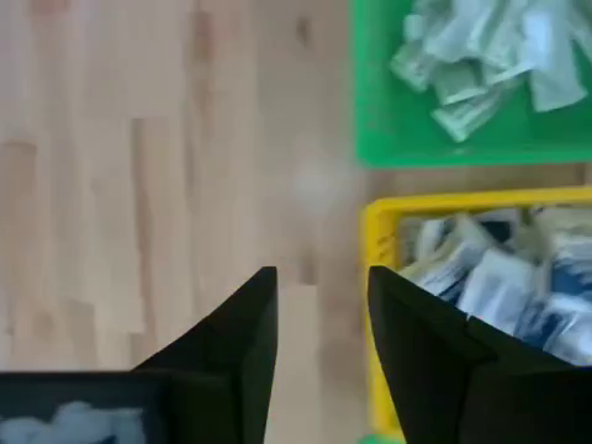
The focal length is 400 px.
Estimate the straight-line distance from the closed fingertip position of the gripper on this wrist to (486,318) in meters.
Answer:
0.105

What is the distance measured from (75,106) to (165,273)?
13.8 centimetres

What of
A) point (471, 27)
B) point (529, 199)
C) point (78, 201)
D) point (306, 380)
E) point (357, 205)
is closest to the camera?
point (529, 199)

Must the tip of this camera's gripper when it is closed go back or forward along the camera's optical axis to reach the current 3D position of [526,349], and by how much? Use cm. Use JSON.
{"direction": "back", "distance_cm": 4.3}

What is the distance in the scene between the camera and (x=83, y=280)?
11.99 inches

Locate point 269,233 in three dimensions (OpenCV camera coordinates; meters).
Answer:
(-0.017, 0.007, 0.255)

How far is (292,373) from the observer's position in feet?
0.860

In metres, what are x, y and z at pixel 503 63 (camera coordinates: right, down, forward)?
(0.100, -0.076, 0.191)

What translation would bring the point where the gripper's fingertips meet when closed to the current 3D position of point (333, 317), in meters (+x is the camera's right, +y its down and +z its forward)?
(0.014, 0.042, 0.140)

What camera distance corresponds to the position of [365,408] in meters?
0.251

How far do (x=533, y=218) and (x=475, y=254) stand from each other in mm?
30

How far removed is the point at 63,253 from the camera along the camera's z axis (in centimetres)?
30.7

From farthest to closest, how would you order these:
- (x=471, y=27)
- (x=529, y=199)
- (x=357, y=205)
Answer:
(x=357, y=205) → (x=471, y=27) → (x=529, y=199)

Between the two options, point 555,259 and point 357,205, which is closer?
point 555,259

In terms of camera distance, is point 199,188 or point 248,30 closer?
point 248,30

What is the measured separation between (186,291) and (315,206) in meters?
0.110

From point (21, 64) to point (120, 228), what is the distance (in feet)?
0.486

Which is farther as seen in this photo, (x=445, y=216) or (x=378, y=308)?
(x=445, y=216)

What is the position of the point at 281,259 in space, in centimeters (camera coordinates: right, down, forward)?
(-0.9, 2.4, 25.5)

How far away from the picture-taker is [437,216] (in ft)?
0.699

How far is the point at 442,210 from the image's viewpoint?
0.212 meters

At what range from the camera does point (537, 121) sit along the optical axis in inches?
7.99

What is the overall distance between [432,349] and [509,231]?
0.479 ft

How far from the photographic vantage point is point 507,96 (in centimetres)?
20.4

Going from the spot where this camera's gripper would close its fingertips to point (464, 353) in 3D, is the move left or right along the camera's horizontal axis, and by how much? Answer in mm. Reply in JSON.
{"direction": "right", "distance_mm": 17}

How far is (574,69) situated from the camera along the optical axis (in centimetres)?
19.3

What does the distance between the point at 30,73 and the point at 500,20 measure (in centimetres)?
31.6
